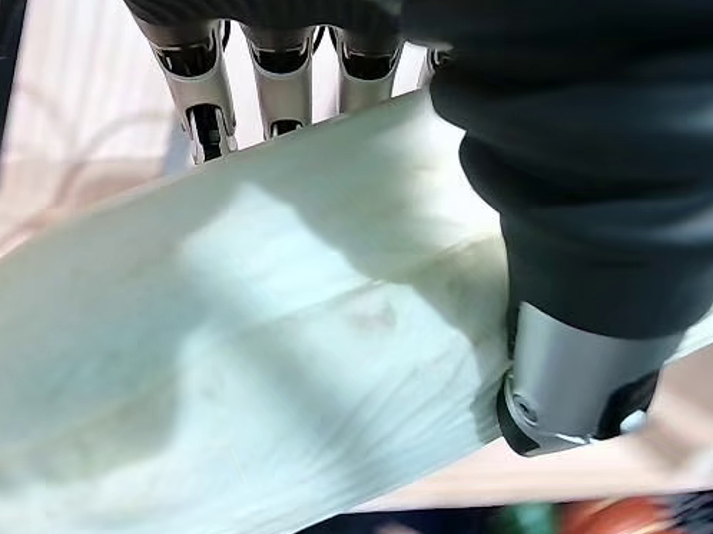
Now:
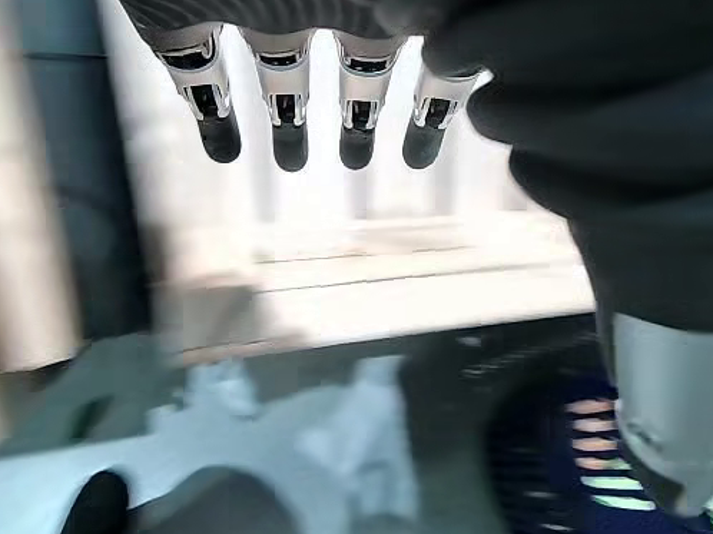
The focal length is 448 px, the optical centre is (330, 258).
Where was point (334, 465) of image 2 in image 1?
hidden
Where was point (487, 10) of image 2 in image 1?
on the gripper
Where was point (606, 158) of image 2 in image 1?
on the gripper
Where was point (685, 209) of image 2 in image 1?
on the gripper
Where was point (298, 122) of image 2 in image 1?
moved
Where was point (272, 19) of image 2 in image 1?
on the gripper
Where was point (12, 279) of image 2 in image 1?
out of view
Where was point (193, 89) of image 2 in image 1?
on the gripper
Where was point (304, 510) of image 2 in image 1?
hidden
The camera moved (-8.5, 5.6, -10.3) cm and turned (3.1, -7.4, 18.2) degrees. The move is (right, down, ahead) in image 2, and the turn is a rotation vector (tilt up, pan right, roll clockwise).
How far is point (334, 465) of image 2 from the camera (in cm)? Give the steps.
In image 1: hidden, so can't triangulate
Depth ≈ 66.4 cm
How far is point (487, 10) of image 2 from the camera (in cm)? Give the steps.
In image 1: it moves with the camera, so can't triangulate
Depth ≈ 5.6 cm
